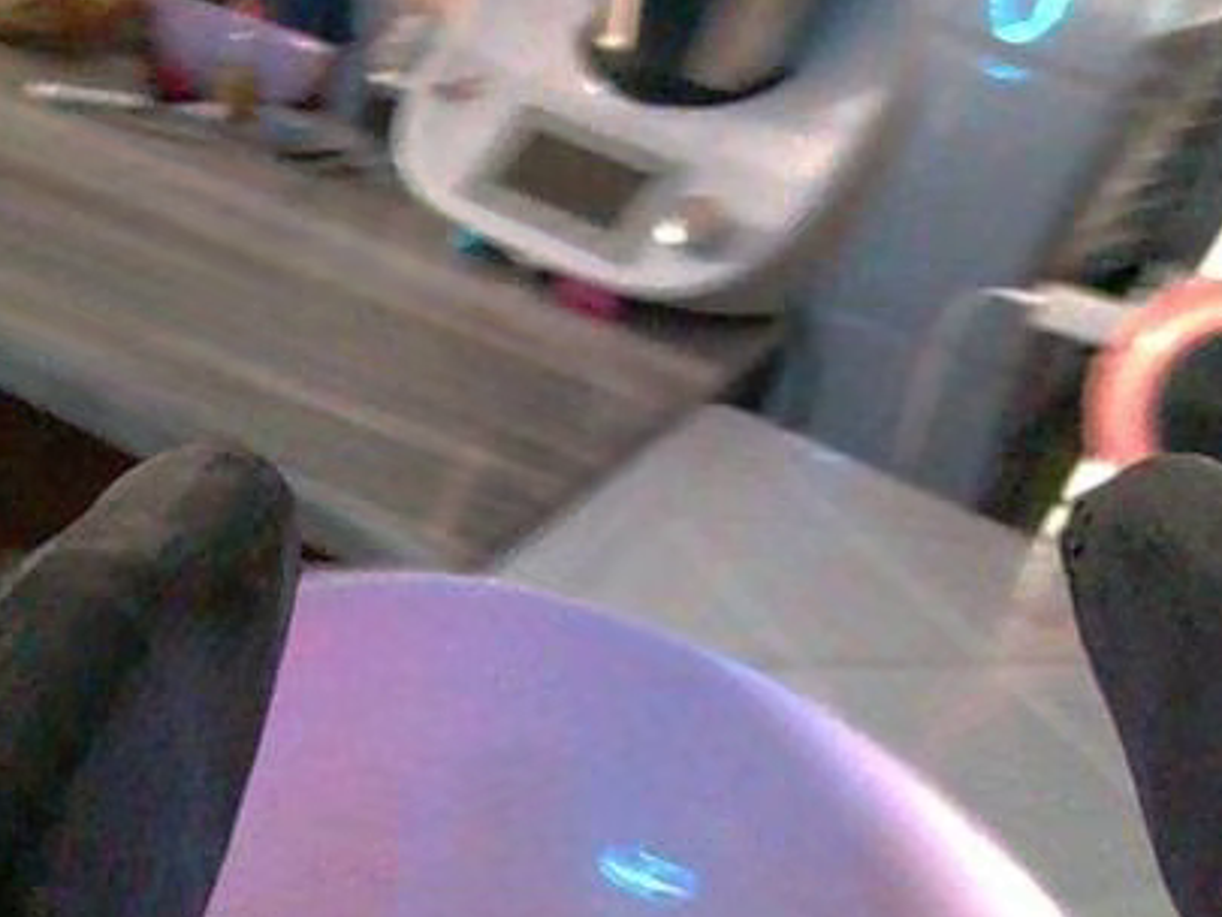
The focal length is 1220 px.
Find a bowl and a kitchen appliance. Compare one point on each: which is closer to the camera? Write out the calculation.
Bowl: at (200, 37), depth ~ 90.4 cm
Kitchen appliance: at (656, 113), depth ~ 76.4 cm
Comparison: 76.4 < 90.4
Answer: kitchen appliance
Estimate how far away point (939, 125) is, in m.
0.896
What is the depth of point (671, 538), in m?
0.439
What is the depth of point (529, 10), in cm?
80.9
